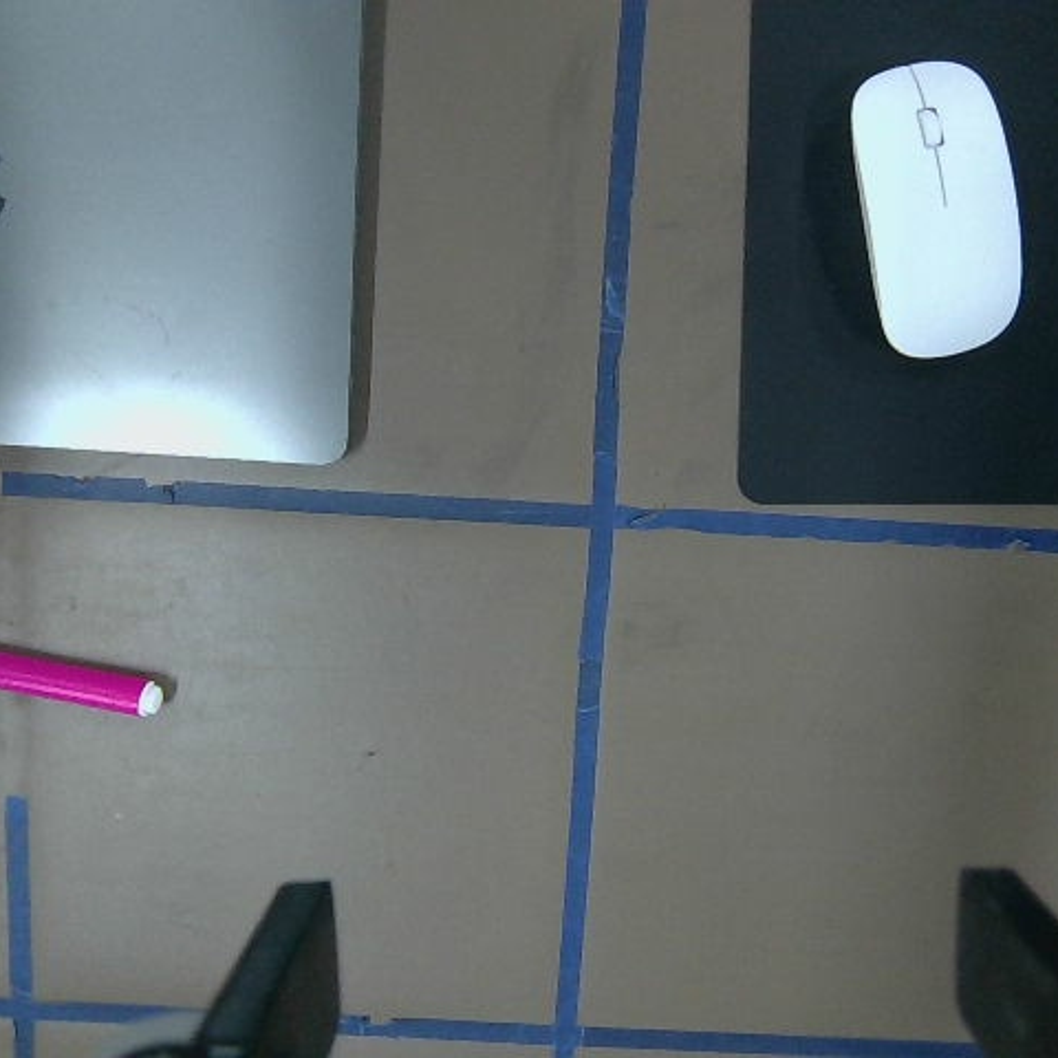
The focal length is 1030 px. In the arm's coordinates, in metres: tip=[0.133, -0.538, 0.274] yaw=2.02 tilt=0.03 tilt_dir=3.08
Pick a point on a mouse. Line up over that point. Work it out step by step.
Mouse: at (935, 170)
Spot straight below the gripper: (585, 609)
Gap right in the image ≈ 0.136 m
Gap up in the image ≈ 0.172 m
Image right, in the arm's axes = (cos(yaw), sin(yaw)) = (cos(2.02), sin(2.02)) = (-0.434, 0.901)
Image up, in the arm's axes = (-sin(yaw), cos(yaw)) = (-0.901, -0.434)
Move = gap right · image right + gap up · image up = 0.136 · (-0.434, 0.901) + 0.172 · (-0.901, -0.434) = (-0.214, 0.048) m
New position = tip + move = (0.133, -0.538) + (-0.214, 0.048) = (-0.081, -0.490) m
Length of the move = √((-0.214)² + 0.048²) = 0.219 m
Already lined up (within 0.02 m)? 0.219 ≥ 0.02, so no
